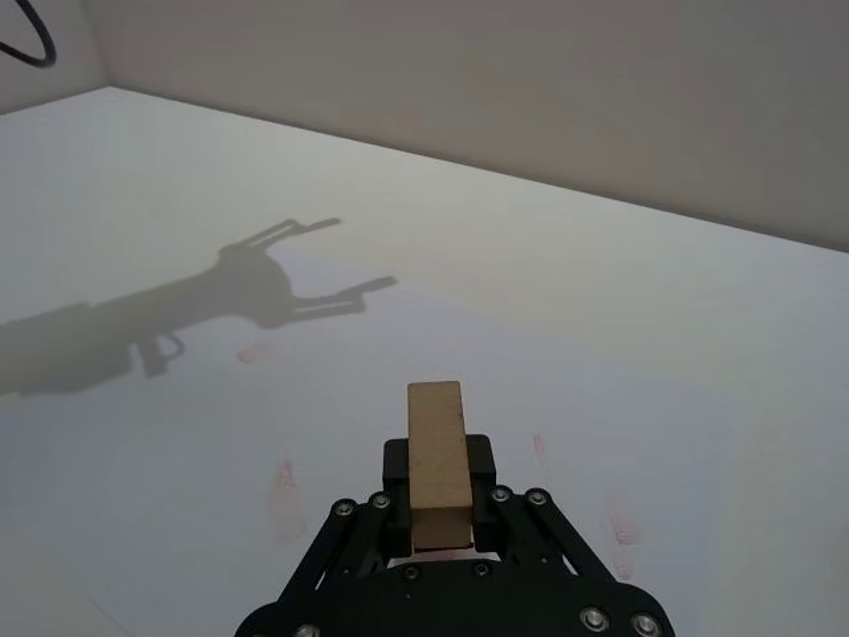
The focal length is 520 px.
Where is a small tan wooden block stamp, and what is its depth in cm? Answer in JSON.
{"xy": [438, 457], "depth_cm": 16.0}
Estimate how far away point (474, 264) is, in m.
0.36
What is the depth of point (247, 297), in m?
0.33
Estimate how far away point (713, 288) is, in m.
0.33
